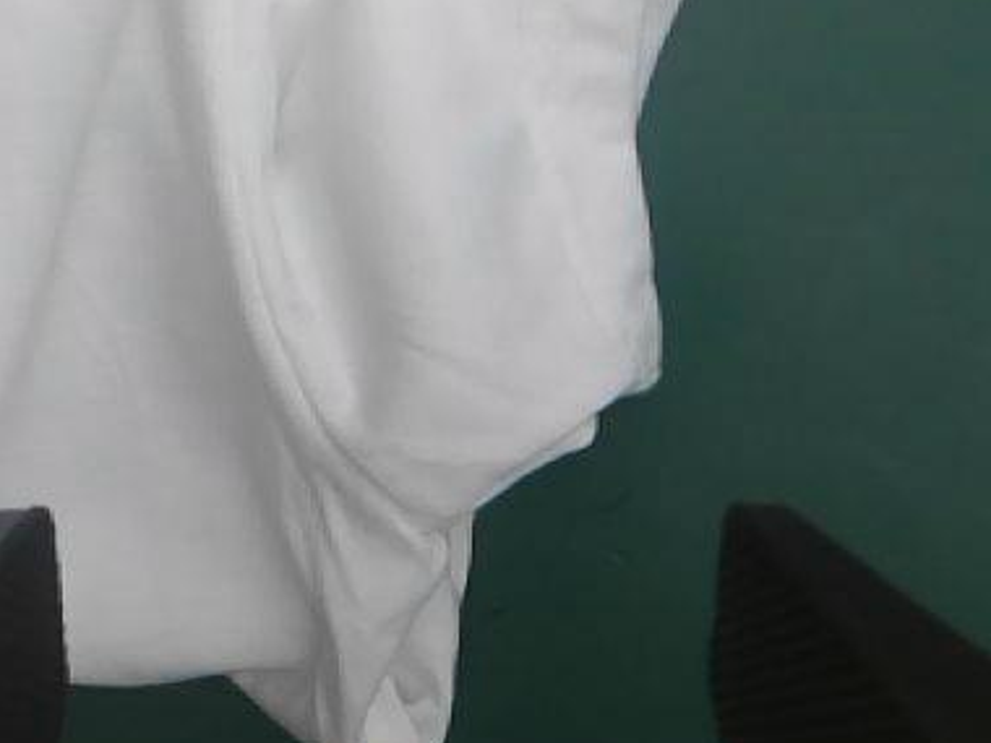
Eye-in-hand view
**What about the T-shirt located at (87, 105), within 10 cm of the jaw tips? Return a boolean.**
false

